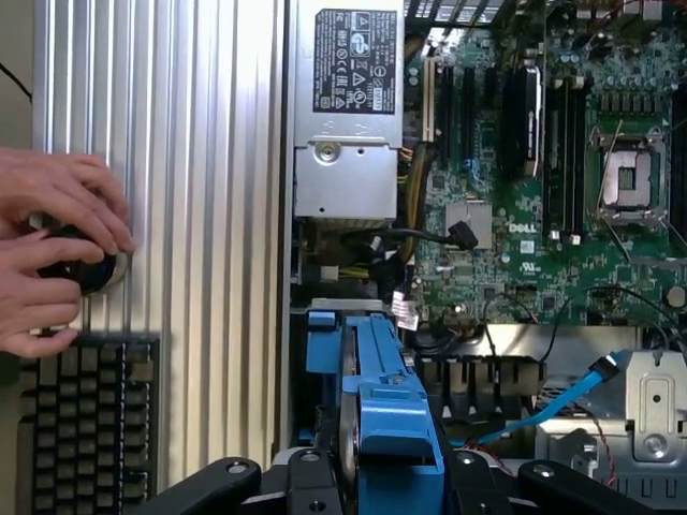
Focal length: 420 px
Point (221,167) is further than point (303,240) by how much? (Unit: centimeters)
Around 14.1 cm
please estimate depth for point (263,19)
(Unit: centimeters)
Around 42.7 cm
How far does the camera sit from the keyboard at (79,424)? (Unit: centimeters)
Around 39.1 cm
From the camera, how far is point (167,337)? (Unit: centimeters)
Around 42.7 cm
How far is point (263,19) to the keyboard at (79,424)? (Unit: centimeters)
Around 43.4 cm
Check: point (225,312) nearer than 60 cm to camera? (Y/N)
Y
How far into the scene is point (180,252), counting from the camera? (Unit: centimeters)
Around 42.8 cm
